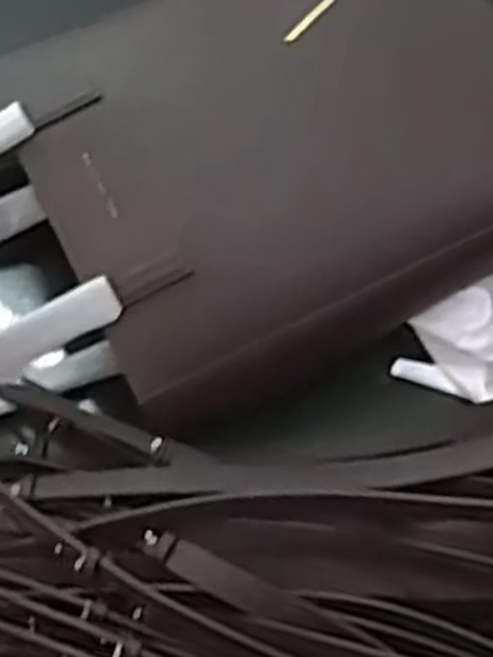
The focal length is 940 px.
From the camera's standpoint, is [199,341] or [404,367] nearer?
[199,341]

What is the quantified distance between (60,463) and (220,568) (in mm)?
145

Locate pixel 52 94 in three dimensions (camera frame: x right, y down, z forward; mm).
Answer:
(-139, -167, 654)

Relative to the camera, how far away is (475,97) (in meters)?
0.66

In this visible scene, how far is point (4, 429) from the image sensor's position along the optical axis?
697 mm

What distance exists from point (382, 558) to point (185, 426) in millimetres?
156

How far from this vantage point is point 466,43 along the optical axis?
0.68 m

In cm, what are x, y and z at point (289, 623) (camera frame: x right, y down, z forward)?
(2.3, 16.5, 56.8)

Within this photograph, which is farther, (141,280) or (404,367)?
(404,367)

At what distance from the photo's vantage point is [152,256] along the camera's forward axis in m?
0.63

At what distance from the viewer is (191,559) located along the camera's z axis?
0.58 metres

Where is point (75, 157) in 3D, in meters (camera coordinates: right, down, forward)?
(-0.120, -0.119, 0.643)

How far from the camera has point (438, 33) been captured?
681 mm

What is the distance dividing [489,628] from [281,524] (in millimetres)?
132

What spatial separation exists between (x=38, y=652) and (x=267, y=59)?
0.42m

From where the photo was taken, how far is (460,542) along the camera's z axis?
60.4 centimetres

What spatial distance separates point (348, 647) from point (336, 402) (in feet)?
0.61

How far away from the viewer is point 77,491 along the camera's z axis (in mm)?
629

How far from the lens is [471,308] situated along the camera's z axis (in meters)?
0.70

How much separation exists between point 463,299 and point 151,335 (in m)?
0.24
